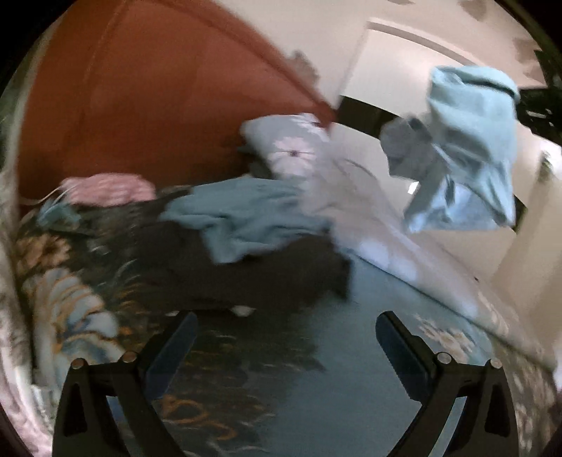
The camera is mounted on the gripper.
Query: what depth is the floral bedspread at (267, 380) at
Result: Roughly 7.3 in from the viewpoint.
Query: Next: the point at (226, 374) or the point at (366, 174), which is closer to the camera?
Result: Pretty sure it's the point at (226, 374).
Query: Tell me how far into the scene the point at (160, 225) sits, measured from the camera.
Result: It's 8.9 in away.
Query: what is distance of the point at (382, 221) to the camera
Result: Estimated at 33.9 in.
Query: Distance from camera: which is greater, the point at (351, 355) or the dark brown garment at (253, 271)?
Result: My answer is the point at (351, 355).
